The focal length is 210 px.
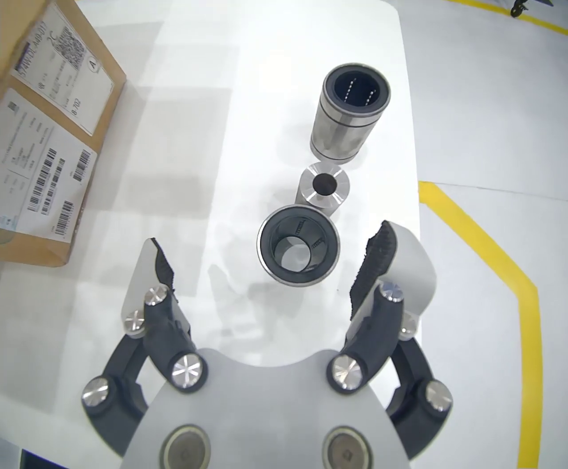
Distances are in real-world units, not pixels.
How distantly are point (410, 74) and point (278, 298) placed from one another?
4.430 ft

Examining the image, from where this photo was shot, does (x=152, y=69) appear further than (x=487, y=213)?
No

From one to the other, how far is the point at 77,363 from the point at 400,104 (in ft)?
1.367

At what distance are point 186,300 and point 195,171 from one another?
0.128 m

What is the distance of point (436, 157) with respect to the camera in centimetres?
88.4

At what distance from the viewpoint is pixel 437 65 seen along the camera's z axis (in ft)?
3.322

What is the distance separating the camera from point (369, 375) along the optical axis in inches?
2.36

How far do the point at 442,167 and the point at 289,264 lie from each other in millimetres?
1026

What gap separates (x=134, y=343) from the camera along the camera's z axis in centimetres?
7.4

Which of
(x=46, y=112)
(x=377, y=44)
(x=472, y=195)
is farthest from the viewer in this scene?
(x=472, y=195)

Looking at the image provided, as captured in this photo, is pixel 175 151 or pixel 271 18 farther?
pixel 271 18

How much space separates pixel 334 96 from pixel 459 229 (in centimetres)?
96.1

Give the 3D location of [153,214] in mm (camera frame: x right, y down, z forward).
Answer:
(-121, -10, 211)

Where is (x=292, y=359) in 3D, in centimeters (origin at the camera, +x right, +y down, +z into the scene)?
(1.5, 11.4, 17.5)

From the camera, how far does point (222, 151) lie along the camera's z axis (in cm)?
22.5

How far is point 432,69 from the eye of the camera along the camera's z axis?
3.302 feet

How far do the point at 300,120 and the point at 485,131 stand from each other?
48.48 inches

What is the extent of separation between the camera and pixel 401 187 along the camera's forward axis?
0.206 meters

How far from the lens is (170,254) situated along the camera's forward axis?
0.201 metres

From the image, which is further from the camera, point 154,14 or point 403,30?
point 403,30

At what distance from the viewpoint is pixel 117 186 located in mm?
220

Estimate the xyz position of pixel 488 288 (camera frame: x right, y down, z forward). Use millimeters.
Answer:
(821, 242, 734)

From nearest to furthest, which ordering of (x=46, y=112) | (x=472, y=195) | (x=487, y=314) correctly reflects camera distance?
(x=46, y=112), (x=487, y=314), (x=472, y=195)
